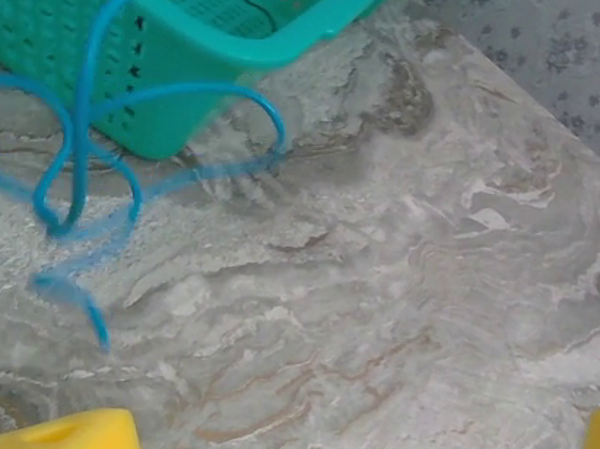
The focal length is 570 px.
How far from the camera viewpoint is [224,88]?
9.59 inches

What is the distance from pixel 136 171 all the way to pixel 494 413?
221 mm

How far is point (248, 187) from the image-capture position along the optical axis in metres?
0.317

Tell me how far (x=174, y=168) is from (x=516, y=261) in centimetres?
23.2

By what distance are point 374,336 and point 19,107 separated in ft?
0.673

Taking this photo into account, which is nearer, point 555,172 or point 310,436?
point 310,436

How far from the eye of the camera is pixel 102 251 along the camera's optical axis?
25.6 cm

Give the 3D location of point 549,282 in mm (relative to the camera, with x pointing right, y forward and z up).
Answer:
(173, 383, -40)

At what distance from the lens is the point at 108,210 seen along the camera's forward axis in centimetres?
27.0

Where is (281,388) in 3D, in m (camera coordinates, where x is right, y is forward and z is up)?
(-0.008, 0.250, -0.071)

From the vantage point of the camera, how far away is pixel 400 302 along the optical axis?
0.311 metres

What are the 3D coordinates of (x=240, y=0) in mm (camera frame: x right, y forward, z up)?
(-43, 422, 163)

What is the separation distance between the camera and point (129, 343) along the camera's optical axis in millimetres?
235

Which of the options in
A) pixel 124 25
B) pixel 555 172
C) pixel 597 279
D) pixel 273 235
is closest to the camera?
pixel 124 25

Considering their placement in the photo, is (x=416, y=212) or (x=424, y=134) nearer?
(x=416, y=212)

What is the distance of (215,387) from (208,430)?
0.061ft

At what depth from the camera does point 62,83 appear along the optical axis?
275mm

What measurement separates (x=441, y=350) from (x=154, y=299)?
0.497 ft

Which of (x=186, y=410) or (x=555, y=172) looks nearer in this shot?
(x=186, y=410)

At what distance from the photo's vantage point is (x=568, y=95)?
2.024 feet

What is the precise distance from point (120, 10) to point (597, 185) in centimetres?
45.3

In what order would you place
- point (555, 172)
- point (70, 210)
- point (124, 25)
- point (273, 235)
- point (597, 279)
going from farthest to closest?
point (555, 172)
point (597, 279)
point (273, 235)
point (70, 210)
point (124, 25)

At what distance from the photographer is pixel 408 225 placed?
35.4 centimetres
